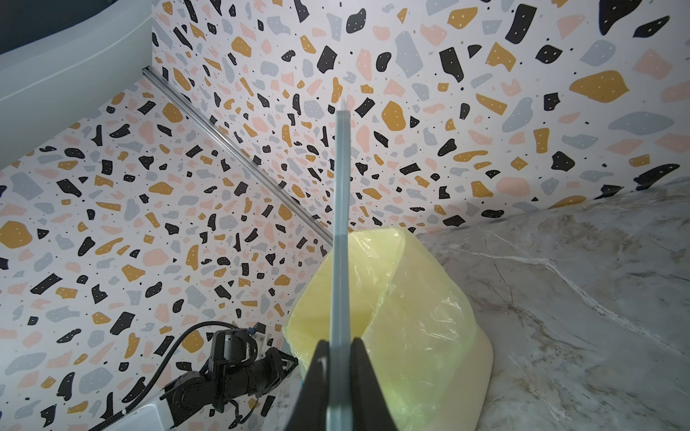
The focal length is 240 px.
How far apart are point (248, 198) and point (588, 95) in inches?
36.35

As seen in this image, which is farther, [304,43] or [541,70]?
[304,43]

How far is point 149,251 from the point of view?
2.433 feet

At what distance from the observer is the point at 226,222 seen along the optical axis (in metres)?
0.87

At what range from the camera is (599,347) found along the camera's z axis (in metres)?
0.32

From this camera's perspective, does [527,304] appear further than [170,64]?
No

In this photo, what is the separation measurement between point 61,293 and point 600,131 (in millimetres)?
1212

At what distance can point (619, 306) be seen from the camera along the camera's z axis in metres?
0.33

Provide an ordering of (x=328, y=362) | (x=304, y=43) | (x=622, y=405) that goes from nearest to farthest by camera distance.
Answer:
(x=328, y=362)
(x=622, y=405)
(x=304, y=43)

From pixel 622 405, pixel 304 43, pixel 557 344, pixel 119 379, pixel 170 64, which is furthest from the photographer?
pixel 170 64

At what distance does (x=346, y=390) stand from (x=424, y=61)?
502 mm

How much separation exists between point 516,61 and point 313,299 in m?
0.50

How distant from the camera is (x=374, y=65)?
486mm

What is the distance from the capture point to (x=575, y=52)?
0.34 m

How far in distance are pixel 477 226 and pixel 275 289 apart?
0.70 meters

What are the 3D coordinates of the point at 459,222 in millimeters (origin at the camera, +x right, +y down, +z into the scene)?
(331, 22, 665)

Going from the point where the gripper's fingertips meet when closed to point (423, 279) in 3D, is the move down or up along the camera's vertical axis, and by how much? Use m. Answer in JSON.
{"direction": "down", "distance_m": 0.022}

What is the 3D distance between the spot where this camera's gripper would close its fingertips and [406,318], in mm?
203

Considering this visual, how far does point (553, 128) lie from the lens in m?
0.42

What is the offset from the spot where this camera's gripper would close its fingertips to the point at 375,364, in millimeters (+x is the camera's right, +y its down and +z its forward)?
(38, 96, 157)

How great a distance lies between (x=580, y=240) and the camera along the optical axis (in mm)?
413

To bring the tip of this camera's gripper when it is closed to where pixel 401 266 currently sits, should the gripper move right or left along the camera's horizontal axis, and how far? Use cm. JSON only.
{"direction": "right", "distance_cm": 7.5}

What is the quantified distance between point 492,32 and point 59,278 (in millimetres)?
1089

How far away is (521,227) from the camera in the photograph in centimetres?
51.2

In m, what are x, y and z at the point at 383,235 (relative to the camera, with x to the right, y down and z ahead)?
(0.071, 0.033, 0.388)

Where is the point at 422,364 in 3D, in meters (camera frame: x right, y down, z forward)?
(0.089, 0.152, 0.261)

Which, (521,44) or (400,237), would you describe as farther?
(521,44)
